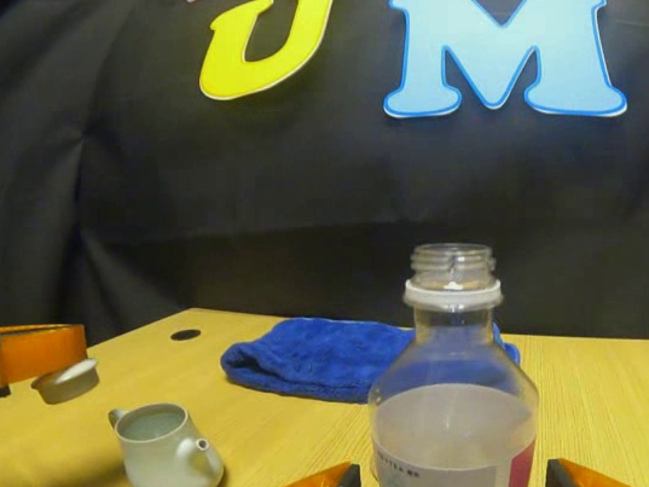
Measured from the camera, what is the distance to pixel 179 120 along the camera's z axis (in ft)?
2.79

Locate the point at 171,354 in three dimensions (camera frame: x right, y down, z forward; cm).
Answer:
(-28.3, 20.0, 62.3)

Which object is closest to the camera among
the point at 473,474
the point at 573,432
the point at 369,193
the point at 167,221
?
the point at 473,474

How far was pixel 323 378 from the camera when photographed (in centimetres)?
41.0

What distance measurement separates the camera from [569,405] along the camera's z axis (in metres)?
0.30

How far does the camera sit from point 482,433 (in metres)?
0.09

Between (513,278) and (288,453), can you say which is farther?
(513,278)

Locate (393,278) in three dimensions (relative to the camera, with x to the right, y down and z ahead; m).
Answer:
(0.112, 0.065, 0.624)

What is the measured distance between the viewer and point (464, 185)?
1.808ft

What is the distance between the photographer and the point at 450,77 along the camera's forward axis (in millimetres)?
547

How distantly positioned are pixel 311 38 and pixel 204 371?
0.67 metres

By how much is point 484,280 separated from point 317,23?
74.6 centimetres

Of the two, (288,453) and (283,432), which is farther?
(283,432)

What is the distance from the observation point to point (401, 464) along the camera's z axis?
97 mm

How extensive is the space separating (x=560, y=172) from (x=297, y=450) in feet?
1.72

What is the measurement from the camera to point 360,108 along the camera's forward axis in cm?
62.4

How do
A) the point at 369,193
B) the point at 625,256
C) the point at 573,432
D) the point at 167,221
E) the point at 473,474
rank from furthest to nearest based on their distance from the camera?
the point at 167,221, the point at 369,193, the point at 625,256, the point at 573,432, the point at 473,474

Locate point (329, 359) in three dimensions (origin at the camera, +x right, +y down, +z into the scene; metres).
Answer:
(0.001, 0.153, 0.440)

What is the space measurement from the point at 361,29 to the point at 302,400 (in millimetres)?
683

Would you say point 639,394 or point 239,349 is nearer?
point 639,394

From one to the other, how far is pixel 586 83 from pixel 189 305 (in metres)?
0.95

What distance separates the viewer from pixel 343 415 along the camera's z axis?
0.36 meters

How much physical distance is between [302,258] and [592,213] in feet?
1.61
